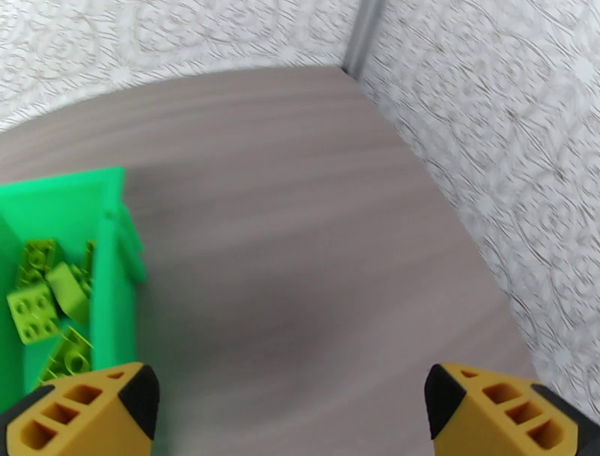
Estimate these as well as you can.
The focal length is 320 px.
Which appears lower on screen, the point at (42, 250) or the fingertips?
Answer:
the fingertips
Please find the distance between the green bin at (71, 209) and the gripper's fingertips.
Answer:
0.173 m
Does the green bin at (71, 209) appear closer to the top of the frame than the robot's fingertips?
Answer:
yes
